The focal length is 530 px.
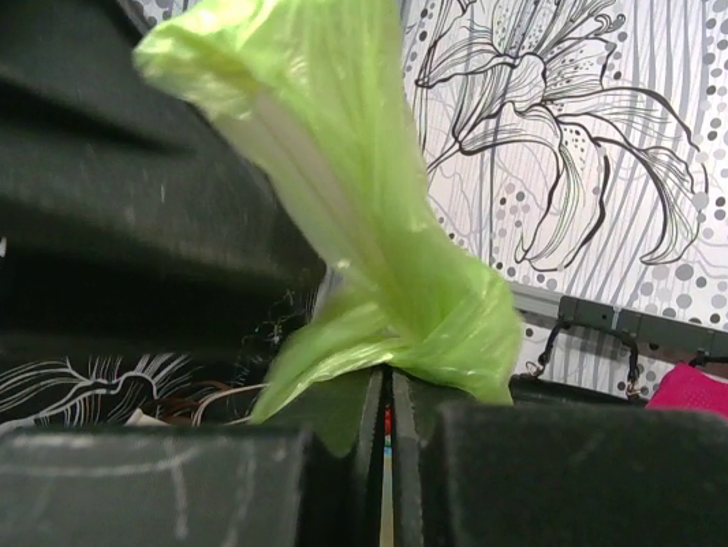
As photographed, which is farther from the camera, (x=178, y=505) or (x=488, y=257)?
(x=488, y=257)

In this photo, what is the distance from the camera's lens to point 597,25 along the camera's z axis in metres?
0.63

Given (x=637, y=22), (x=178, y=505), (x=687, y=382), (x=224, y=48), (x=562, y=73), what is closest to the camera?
(x=178, y=505)

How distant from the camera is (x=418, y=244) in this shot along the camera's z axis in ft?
0.35

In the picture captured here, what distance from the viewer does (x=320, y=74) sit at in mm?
99

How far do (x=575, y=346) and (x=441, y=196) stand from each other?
0.932ft

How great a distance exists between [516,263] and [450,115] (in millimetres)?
244

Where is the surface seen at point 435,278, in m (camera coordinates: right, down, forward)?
(0.014, 0.001, 0.107)

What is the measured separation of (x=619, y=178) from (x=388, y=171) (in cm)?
59.2

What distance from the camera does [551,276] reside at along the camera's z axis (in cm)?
65.8

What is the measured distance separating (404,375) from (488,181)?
65.9 centimetres

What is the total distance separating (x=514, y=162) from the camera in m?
0.70

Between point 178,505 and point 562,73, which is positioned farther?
point 562,73

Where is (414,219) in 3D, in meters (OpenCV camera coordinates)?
(0.010, -0.011, 0.106)

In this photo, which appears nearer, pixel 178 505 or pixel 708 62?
pixel 178 505

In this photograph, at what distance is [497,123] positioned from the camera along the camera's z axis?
718 millimetres

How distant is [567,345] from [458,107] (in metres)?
0.37

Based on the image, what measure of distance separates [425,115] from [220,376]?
1.608 ft

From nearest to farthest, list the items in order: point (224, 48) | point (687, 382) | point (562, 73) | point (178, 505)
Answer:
point (178, 505), point (224, 48), point (687, 382), point (562, 73)

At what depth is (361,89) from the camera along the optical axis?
0.335 feet

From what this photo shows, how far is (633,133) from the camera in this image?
60.1 cm

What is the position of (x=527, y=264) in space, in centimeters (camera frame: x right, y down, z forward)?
(21.2, -1.2, 67.9)

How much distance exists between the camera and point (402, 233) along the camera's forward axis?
10.5cm
